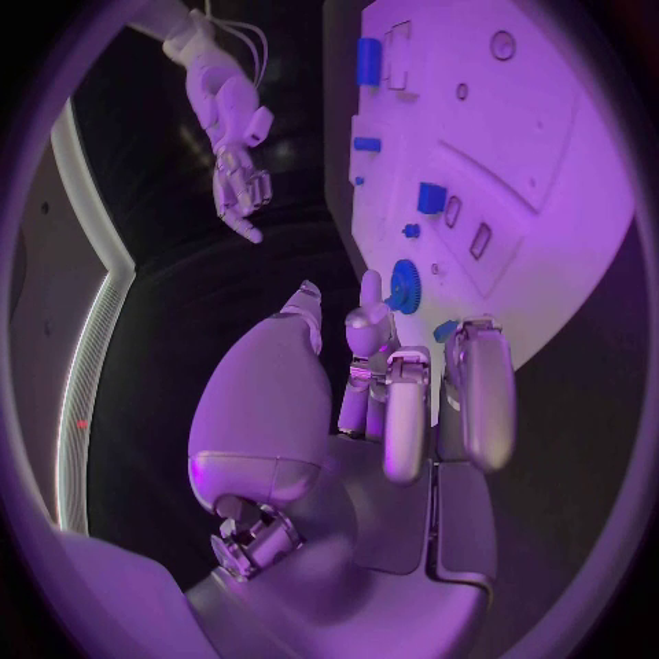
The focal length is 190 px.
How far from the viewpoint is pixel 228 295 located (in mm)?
739

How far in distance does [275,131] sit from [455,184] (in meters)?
1.274

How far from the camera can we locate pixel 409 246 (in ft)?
0.745

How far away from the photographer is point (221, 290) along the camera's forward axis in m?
0.758

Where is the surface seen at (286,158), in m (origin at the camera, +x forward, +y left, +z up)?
(1.042, 0.318, 0.934)

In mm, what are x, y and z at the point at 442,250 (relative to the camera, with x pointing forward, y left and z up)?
(169, -114, 67)

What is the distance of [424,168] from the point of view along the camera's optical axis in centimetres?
15.6

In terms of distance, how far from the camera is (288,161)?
1.060 m

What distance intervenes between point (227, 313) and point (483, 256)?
31.42 inches

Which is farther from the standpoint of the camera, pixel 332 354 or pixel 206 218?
pixel 206 218

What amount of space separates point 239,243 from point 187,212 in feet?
1.738

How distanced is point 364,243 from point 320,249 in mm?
537

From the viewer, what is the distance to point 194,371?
1.872ft

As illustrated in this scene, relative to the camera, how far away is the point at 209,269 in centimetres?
83.8

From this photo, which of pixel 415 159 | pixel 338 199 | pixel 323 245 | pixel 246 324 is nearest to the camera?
pixel 415 159

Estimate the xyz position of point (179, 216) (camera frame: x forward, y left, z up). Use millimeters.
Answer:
(939, 1068, 635)

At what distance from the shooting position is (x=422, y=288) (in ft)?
0.720

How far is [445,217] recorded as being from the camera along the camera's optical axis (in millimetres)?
146

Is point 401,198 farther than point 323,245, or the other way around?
point 323,245

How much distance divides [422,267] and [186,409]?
28.97 inches

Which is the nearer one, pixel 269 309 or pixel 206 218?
pixel 269 309

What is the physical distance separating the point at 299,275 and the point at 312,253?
5.36 inches

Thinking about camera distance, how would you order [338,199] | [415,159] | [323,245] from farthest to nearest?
[323,245]
[338,199]
[415,159]
